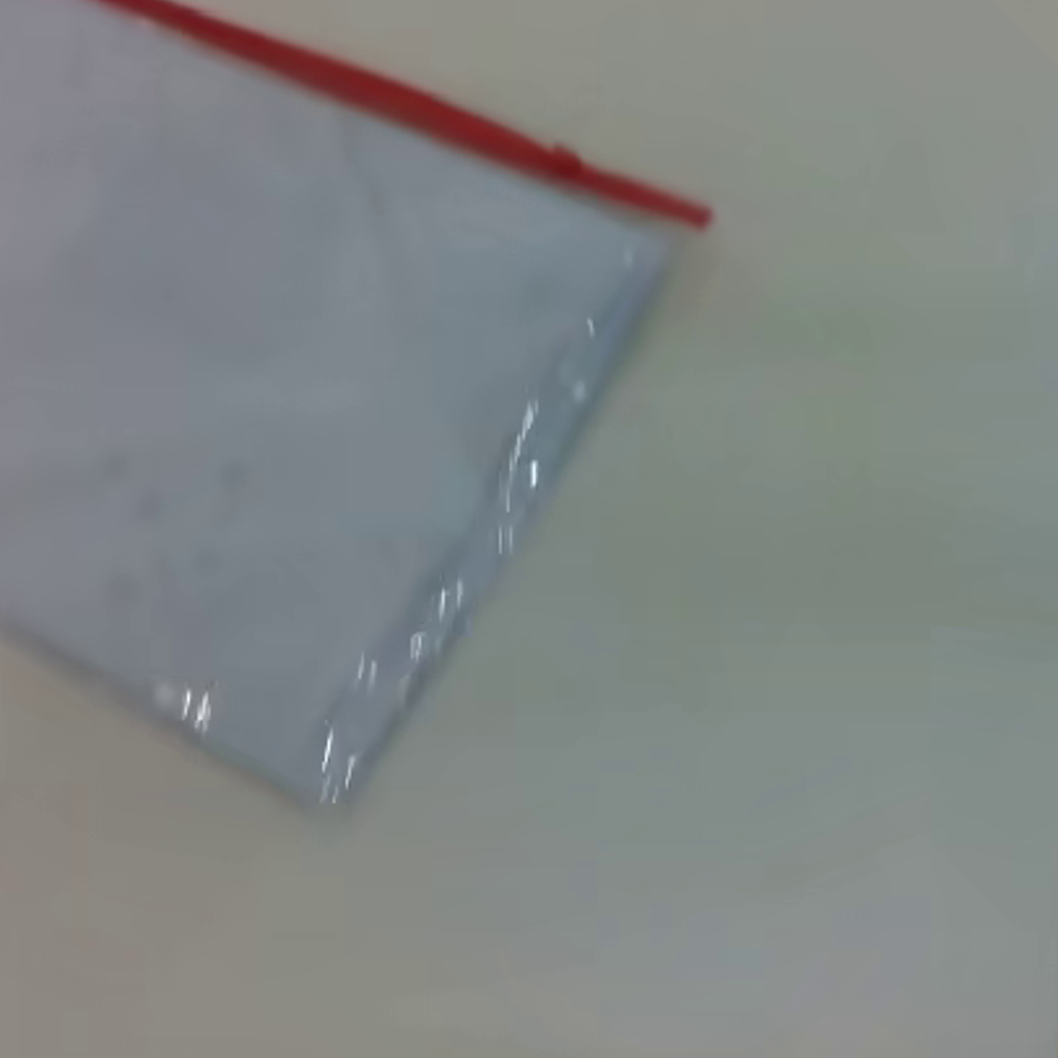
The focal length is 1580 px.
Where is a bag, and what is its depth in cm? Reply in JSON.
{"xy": [274, 422], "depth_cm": 53.8}
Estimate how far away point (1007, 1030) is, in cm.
44.7
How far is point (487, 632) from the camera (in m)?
0.50
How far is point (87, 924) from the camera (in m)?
0.48
